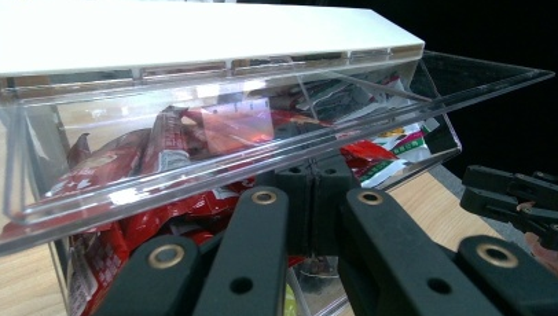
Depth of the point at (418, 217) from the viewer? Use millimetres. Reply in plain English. Roughly 463 mm.
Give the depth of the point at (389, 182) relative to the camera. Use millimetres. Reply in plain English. Looks like 192 mm.
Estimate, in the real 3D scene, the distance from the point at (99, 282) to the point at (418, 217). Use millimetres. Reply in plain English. The distance is about 468 mm.
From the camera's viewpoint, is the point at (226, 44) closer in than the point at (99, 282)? No.
